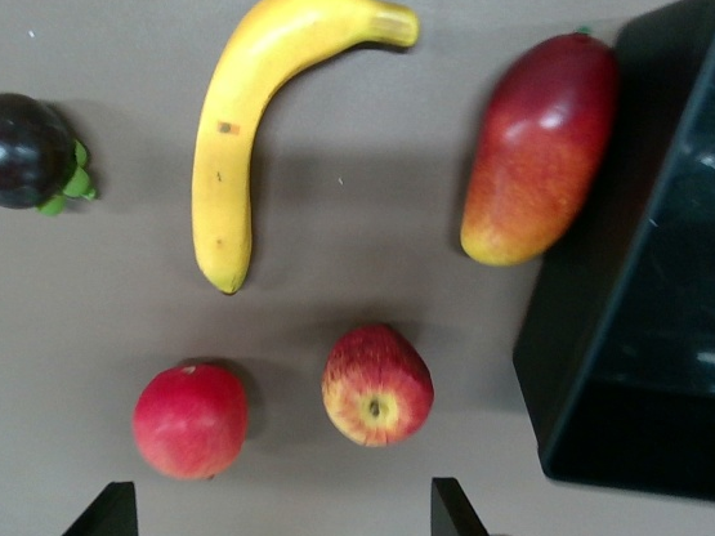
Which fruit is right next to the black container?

The mango is right next to the black container.

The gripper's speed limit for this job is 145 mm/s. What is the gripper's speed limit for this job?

The gripper's speed limit is 145 mm/s.

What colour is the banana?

The banana is yellow.

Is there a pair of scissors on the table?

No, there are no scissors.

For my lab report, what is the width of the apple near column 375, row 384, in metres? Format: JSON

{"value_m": 0.067}

